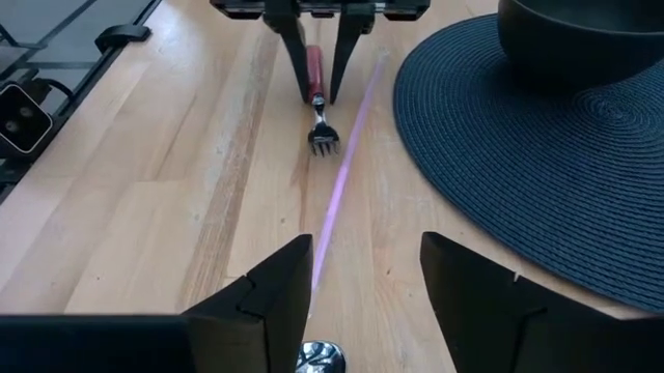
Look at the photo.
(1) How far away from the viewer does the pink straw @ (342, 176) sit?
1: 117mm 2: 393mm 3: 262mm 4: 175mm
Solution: 3
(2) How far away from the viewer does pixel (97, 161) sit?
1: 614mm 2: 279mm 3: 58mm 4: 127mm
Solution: 2
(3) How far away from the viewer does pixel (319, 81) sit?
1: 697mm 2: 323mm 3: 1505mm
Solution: 2
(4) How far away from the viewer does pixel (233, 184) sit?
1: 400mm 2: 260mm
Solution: 2
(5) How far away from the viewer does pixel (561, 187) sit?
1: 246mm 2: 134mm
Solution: 1
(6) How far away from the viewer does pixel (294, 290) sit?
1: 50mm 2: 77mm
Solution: 2
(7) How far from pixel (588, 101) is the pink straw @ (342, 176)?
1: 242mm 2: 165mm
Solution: 1
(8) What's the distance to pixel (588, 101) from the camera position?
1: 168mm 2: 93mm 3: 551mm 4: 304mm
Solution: 4
